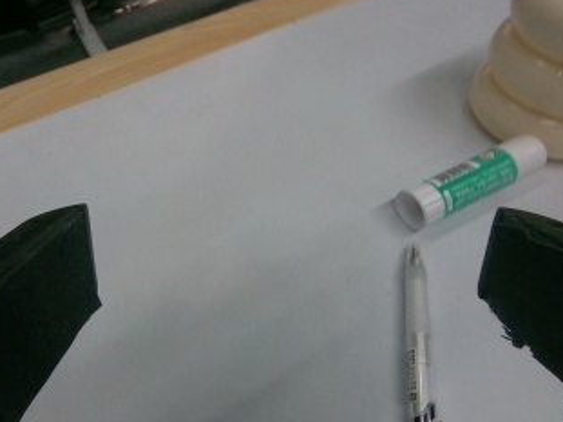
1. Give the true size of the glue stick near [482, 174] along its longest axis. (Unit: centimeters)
9.9
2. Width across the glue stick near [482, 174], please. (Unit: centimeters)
2.2
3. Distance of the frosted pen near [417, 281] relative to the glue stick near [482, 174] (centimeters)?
7.9
